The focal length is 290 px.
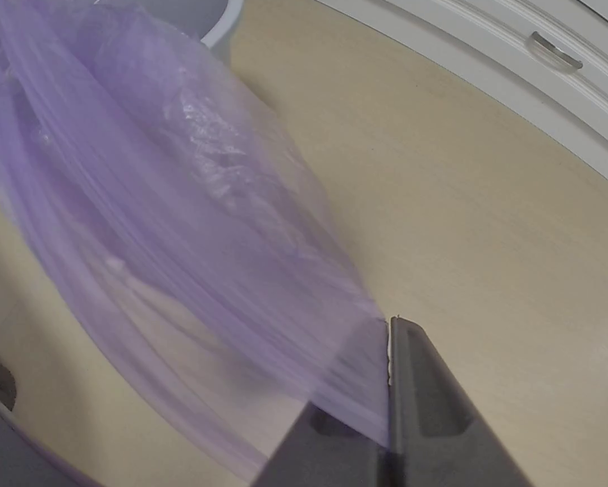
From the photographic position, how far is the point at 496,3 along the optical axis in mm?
303

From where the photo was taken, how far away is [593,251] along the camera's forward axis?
34.7cm

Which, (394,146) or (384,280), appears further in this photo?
(394,146)

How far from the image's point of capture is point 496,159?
1.330 feet

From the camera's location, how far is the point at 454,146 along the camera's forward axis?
41.0 cm

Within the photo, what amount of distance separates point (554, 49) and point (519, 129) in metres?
0.175

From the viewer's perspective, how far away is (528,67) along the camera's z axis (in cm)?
35.3

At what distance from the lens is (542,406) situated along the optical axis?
0.278 meters

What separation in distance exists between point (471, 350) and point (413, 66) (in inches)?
20.42

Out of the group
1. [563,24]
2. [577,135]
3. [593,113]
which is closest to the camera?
[563,24]

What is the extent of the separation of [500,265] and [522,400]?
7.15 inches

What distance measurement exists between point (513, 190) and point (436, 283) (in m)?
0.223

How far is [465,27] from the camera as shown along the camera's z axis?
37.7cm

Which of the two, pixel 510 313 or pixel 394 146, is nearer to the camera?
pixel 510 313

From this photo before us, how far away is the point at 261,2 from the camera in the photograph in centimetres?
53.9

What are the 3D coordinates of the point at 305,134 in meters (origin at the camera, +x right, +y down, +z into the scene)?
(-0.002, -0.156, 0.406)

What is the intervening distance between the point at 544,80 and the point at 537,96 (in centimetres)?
4.4

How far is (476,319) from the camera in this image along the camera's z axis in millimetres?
319

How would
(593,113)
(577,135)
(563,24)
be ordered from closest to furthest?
(563,24) → (593,113) → (577,135)

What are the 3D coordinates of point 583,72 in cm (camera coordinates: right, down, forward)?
(46.4, -27.2, 28.4)

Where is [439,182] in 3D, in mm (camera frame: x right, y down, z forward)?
(196, -85, 385)

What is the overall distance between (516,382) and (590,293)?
0.208 metres
